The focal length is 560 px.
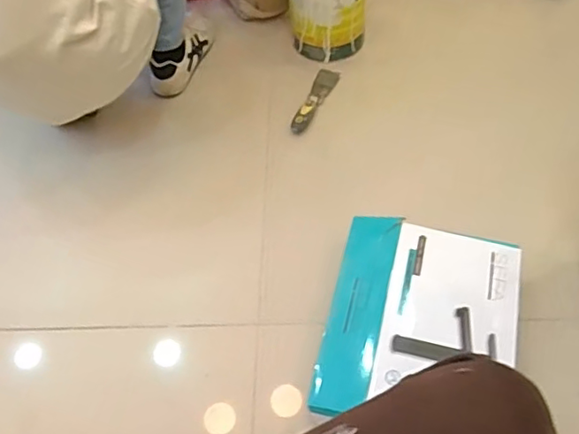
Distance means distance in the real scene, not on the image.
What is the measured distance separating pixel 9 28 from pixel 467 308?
0.735 meters

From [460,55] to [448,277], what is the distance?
2.654 feet

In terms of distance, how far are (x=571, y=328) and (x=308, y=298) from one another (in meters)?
0.406

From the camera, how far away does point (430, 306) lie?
2.608 feet

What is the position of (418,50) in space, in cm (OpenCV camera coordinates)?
(33.5, -43.0, 142.7)

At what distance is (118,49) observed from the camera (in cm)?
83.0

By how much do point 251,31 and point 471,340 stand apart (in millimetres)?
847

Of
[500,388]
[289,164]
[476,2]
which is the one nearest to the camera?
[500,388]

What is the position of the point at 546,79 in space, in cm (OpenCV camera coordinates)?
(62.8, -33.4, 134.1)

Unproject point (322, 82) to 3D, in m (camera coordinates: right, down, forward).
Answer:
(0.070, -0.282, 1.166)

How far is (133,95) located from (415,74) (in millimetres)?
710

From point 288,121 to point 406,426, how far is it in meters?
0.828

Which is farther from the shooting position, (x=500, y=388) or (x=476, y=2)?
(x=476, y=2)

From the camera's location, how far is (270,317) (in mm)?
899

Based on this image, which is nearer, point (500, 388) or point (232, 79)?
point (500, 388)

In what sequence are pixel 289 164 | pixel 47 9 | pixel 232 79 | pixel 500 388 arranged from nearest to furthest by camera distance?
1. pixel 500 388
2. pixel 47 9
3. pixel 289 164
4. pixel 232 79

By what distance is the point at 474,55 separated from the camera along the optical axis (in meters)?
1.401

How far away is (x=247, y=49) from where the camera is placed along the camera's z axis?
1249 millimetres

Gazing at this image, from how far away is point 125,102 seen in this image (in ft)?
3.950

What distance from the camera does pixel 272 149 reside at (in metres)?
1.074

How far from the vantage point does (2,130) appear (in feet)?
3.681

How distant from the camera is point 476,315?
78.1cm

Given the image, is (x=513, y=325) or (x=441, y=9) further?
(x=441, y=9)
